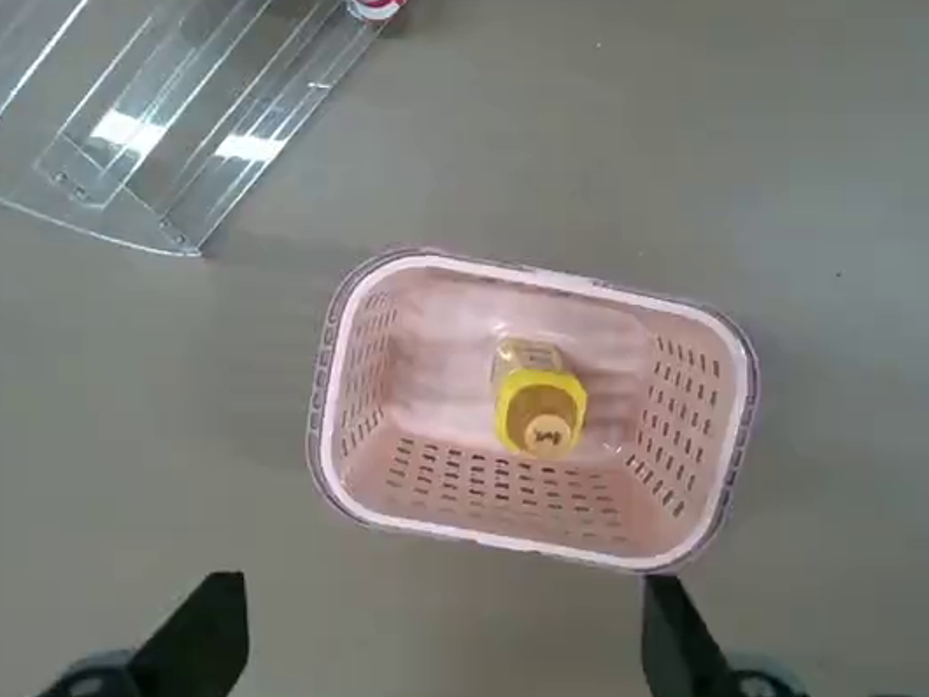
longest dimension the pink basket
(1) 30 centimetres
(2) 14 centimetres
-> 1
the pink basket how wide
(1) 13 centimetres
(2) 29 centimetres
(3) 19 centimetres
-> 3
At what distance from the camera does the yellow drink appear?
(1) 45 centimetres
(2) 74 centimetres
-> 1
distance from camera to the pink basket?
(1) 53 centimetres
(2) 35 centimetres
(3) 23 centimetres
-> 1
